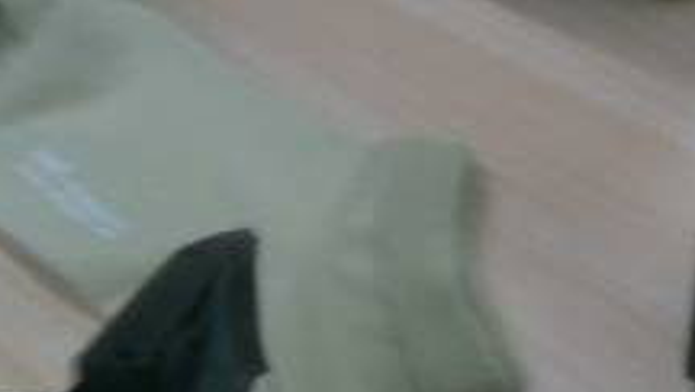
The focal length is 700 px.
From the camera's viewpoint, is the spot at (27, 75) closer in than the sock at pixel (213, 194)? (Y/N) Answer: N
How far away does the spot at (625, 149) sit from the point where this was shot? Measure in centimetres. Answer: 18.7 centimetres
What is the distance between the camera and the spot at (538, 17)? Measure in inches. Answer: 8.9 inches
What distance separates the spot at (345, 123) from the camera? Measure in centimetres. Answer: 20.3 centimetres
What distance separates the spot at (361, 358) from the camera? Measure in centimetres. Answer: 15.5 centimetres
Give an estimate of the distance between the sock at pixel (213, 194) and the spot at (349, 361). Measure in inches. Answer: 2.5 inches
